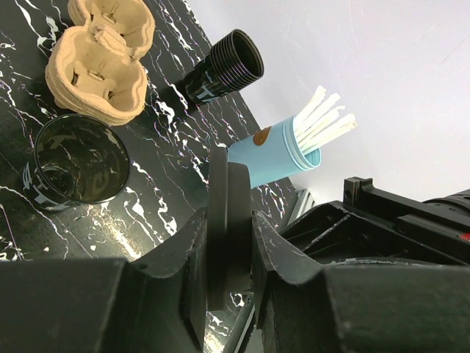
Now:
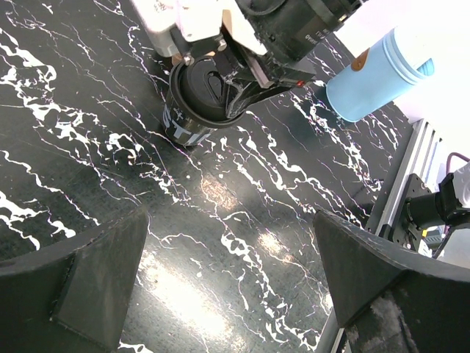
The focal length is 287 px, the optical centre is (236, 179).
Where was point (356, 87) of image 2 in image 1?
[255, 159]
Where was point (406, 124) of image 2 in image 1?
[293, 193]
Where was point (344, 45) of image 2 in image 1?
[250, 111]
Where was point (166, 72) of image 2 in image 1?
[43, 110]
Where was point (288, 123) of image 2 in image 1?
[184, 186]
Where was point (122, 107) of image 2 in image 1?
out of view
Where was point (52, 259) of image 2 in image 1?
on the gripper
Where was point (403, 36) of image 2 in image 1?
[299, 125]
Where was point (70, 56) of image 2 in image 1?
out of view
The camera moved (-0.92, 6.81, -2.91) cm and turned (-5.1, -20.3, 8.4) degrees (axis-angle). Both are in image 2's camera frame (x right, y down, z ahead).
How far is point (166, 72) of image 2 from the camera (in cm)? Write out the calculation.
Match in image 1: (43, 110)
Lens distortion: small
Corrected for the turn = (43, 110) rotated by (5.1, 20.3, -8.4) degrees = (156, 114)
Disparity in y = 114 - 72 = 42 px
Pixels from centre = 114 - 179 = -65 px
Depth = (focal length * move down - pixels from centre * move ahead) / disparity = (287 * 6.81 - (-65) * (-2.91)) / 42 = (1954.47 - 189.15) / 42 = 1765.32 / 42 = 42.0 cm
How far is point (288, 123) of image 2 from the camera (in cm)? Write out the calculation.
Match in image 1: (184, 186)
Lens distortion: small
Corrected for the turn = (184, 186) rotated by (5.1, 20.3, -8.4) degrees = (286, 160)
Disparity in y = 160 - 123 = 37 px
Pixels from centre = 160 - 179 = -19 px
Depth = (focal length * move down - pixels from centre * move ahead) / disparity = (287 * 6.81 - (-19) * (-2.91)) / 37 = (1954.47 - 55.29) / 37 = 1899.18 / 37 = 51.3 cm
